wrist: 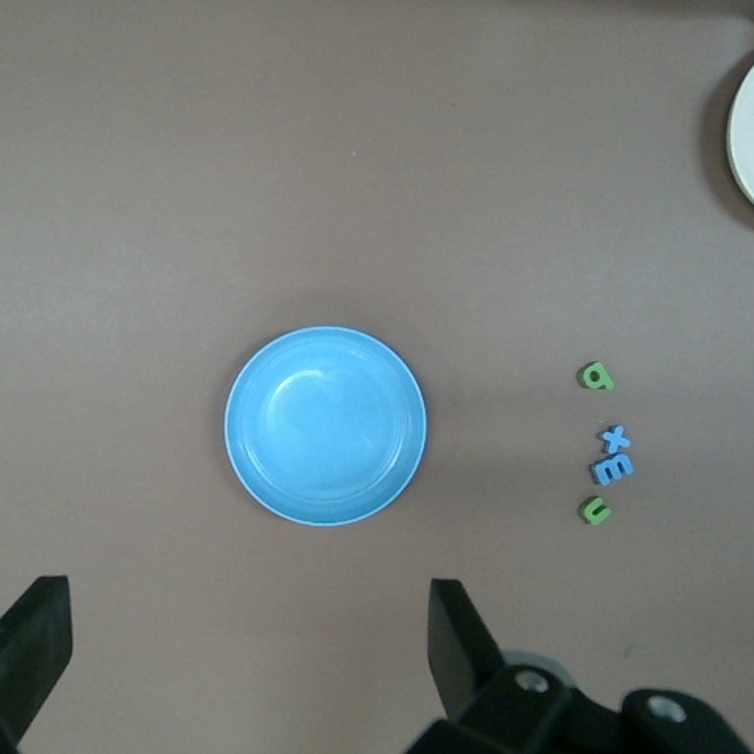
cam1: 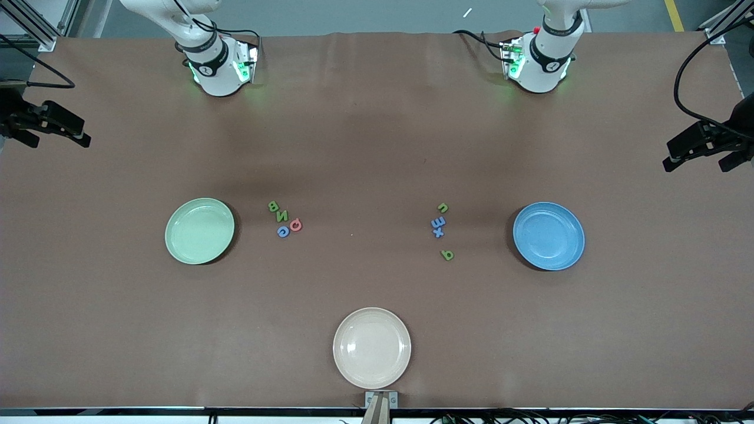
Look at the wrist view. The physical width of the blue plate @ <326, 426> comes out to 20.2 cm.
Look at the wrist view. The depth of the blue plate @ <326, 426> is 62.5 cm.
